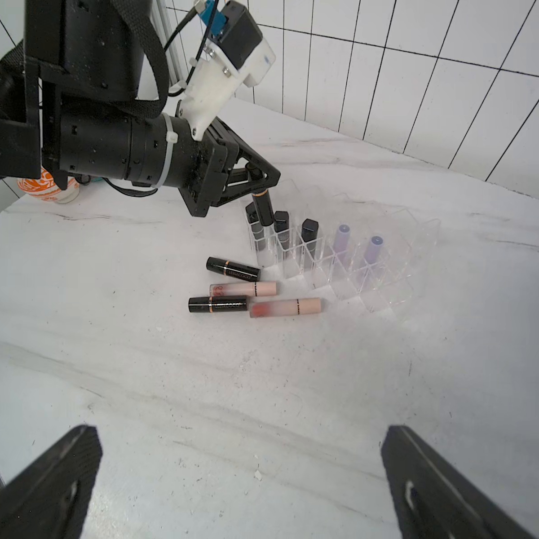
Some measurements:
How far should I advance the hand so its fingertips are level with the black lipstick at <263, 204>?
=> It's 0.283 meters.
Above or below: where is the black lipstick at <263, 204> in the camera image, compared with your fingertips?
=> In the camera image, the black lipstick at <263, 204> is above the fingertips.
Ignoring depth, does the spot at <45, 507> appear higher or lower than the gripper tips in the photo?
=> In the photo, the spot at <45, 507> appears lower than the gripper tips.
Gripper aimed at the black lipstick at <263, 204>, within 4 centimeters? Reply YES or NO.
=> YES.
